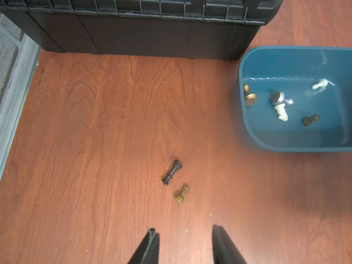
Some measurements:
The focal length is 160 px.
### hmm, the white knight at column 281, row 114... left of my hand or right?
To reach the white knight at column 281, row 114, the hand has to go right.

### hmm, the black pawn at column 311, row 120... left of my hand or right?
To reach the black pawn at column 311, row 120, the hand has to go right.

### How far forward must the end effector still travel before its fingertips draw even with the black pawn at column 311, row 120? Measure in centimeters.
Counting only the direction the gripper points, the black pawn at column 311, row 120 is ahead of the jaw tips by 21.3cm.

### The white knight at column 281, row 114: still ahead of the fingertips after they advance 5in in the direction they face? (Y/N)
Y

